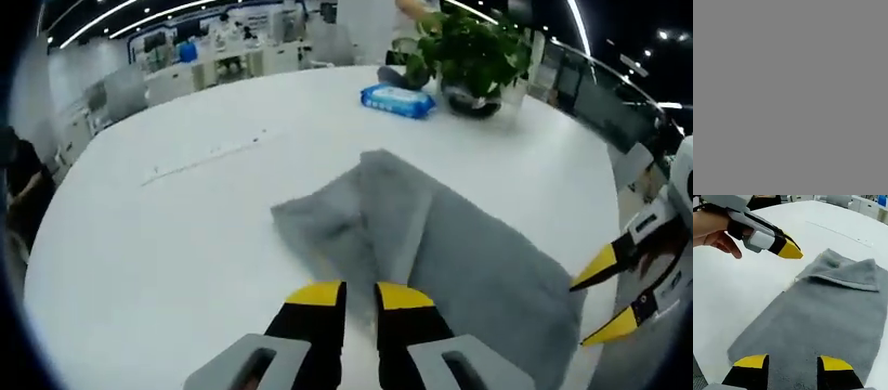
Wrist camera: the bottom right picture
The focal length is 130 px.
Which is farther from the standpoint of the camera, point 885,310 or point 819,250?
point 819,250

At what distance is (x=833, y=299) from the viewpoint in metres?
0.231

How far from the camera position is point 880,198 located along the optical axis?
183.4 cm

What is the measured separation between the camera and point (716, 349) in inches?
7.05

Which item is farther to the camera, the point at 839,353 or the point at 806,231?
the point at 806,231

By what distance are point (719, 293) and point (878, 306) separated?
1.106 feet

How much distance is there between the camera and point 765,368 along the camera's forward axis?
83mm

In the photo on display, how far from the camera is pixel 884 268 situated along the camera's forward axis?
0.312 m

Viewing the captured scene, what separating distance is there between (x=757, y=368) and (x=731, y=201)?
6.65 inches

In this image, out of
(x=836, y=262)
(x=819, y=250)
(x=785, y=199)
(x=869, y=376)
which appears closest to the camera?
(x=869, y=376)

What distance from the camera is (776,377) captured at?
0.507 ft

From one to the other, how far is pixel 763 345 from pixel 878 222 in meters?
0.967

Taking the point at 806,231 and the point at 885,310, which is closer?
the point at 885,310

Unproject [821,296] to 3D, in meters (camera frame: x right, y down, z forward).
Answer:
(0.055, 0.006, 0.234)

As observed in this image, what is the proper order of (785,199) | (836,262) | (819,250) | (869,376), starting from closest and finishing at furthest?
(869,376), (836,262), (819,250), (785,199)

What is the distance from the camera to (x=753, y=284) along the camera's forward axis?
10.88 inches

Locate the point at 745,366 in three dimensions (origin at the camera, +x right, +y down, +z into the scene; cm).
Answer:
(-3.2, 5.3, 8.2)

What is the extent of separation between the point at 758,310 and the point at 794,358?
107mm

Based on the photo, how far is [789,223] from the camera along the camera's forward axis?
523mm

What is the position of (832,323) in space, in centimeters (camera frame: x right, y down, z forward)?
(6.7, 4.9, 20.3)

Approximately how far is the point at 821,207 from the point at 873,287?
2.505 ft

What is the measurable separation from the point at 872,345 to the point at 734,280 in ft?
1.011

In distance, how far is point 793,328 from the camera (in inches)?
7.82
